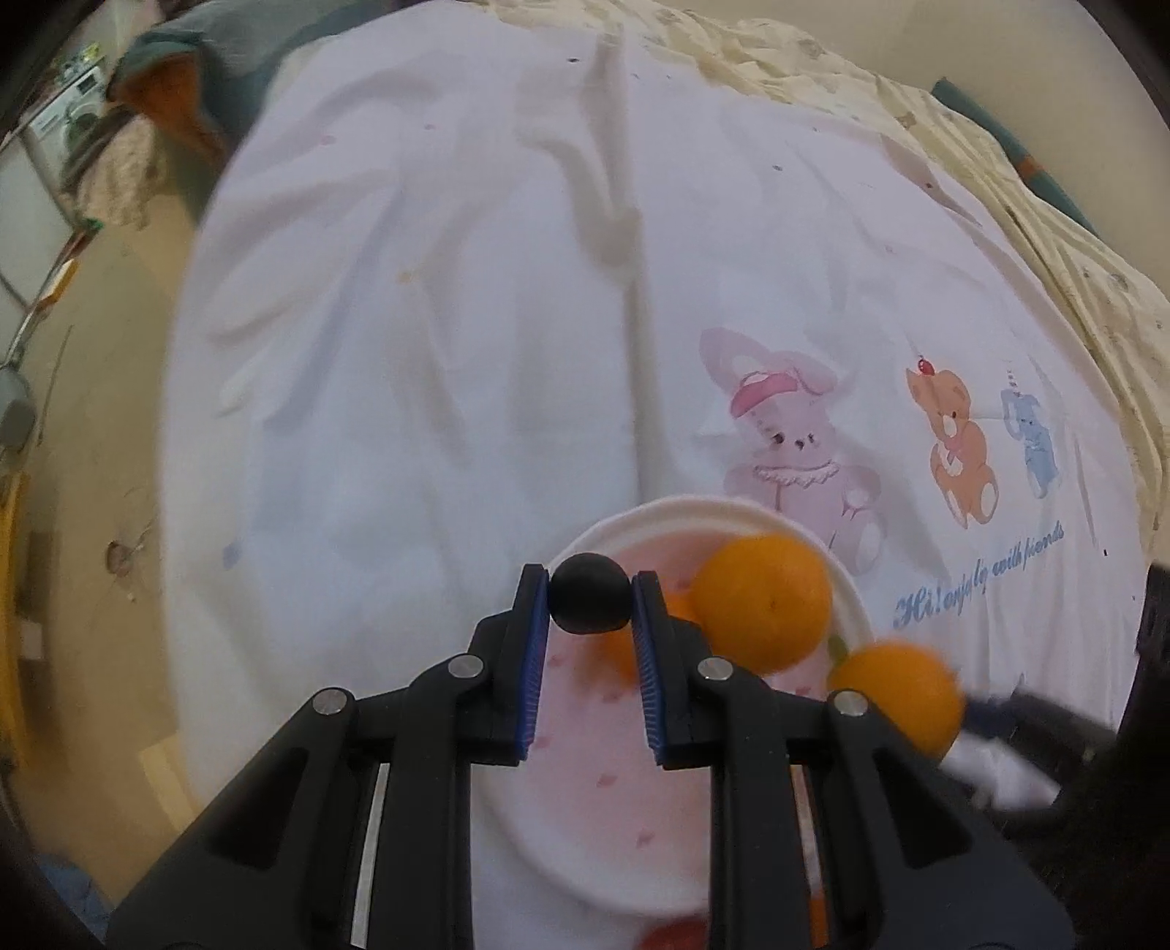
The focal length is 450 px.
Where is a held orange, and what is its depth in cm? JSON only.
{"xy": [903, 693], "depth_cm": 12.4}
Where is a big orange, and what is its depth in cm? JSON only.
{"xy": [760, 598], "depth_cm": 16.4}
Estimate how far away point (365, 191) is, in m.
0.218
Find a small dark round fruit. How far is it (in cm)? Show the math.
Position in the image: (589, 600)
Edge pixels: (590, 553), (590, 634)
Size in the image = 634 − 553 = 81 px
True size ≈ 2.2 cm
Distance from the camera = focal length × true size / size in the image = 450 × 2.2 / 81 = 12.2 cm
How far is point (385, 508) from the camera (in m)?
0.177
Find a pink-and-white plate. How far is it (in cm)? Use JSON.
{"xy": [644, 834], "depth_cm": 15.4}
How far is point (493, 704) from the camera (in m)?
0.072
